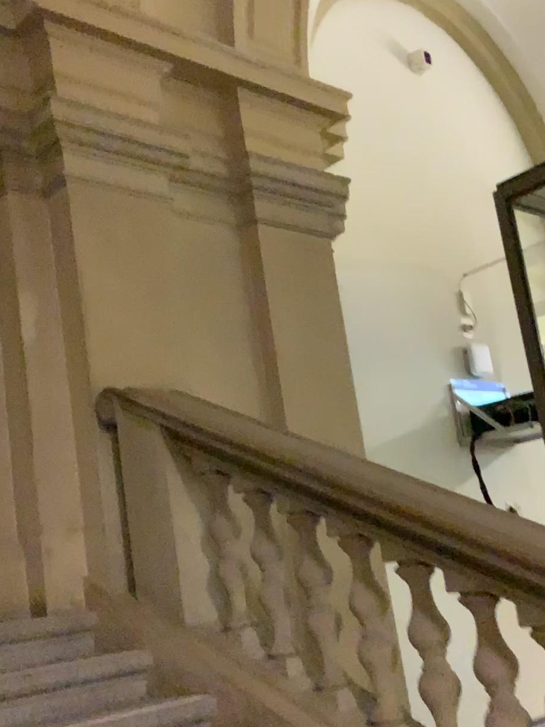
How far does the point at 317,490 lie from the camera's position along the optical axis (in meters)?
2.83

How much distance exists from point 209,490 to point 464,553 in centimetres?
116

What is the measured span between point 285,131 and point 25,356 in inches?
74.6

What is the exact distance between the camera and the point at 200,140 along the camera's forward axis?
4525 mm

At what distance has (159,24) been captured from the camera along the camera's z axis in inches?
173

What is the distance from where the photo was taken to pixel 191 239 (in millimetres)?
4397

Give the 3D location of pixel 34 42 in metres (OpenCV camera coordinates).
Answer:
(-1.01, -1.36, 4.04)

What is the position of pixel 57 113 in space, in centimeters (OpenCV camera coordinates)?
(-90, -104, 394)

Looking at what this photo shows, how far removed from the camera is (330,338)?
15.5ft

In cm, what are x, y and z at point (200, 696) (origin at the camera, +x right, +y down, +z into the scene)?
(-23, 108, 307)

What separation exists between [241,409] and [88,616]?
130cm

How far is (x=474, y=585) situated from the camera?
253 centimetres

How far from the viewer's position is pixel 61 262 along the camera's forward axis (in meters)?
3.85

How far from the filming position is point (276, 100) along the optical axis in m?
4.82

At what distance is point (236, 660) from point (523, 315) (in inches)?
94.1

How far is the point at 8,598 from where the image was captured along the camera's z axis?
3.54 metres
